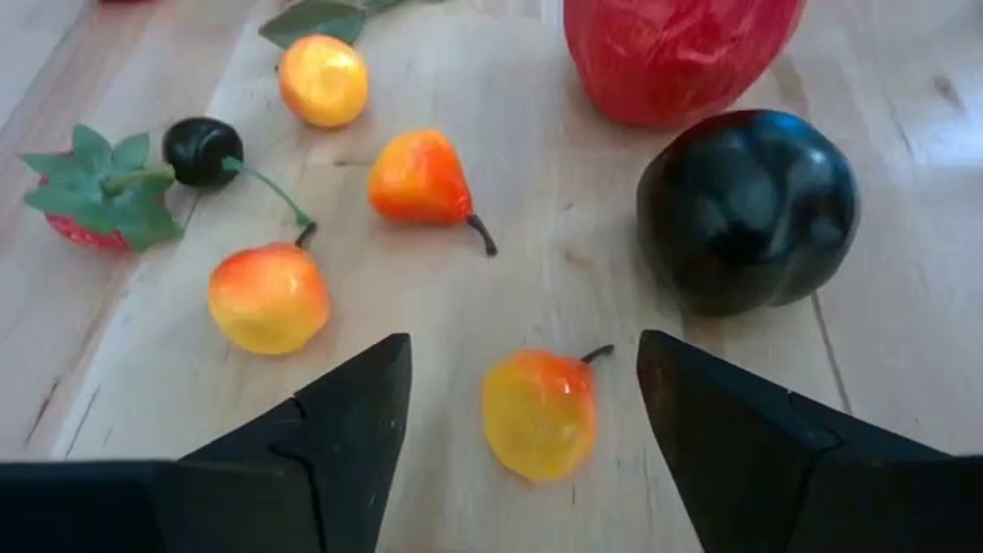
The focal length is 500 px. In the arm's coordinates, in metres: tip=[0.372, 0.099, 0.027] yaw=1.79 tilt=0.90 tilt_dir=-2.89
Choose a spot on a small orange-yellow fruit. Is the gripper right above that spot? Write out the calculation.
Small orange-yellow fruit: pixel (538, 413)
Where the gripper would land: (534, 377)
Error right in the image: about 0.000 m
Error up in the image: about -0.008 m
Image right, in the arm's axes = (cos(yaw), sin(yaw)) = (cos(1.79), sin(1.79)) = (-0.217, 0.976)
Image up, in the arm's axes = (-sin(yaw), cos(yaw)) = (-0.976, -0.217)
Move = error right * image right + error up * image up = 0.000 * (-0.217, 0.976) + (-0.008) * (-0.976, -0.217) = (0.008, 0.002) m
Goal = tip + move = (0.372, 0.099) + (0.008, 0.002) = (0.380, 0.101) m
Length of the move = sqrt(0.008^2 + 0.002^2) = 0.008 m
Lined up (within 0.02 m)? 0.008 < 0.02, so yes
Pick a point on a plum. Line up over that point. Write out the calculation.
Plum: pixel (748, 208)
Where the gripper would land: (534, 377)
Error right in the image: about 0.054 m
Error up in the image: about 0.037 m
Image right, in the arm's axes = (cos(yaw), sin(yaw)) = (cos(1.79), sin(1.79)) = (-0.217, 0.976)
Image up, in the arm's axes = (-sin(yaw), cos(yaw)) = (-0.976, -0.217)
Move = error right * image right + error up * image up = 0.054 * (-0.217, 0.976) + 0.037 * (-0.976, -0.217) = (-0.048, 0.045) m
Goal = tip + move = (0.372, 0.099) + (-0.048, 0.045) = (0.324, 0.144) m
Length of the move = sqrt((-0.048)^2 + 0.045^2) = 0.066 m
Already lined up (within 0.02 m)? 0.066 >= 0.02, so no
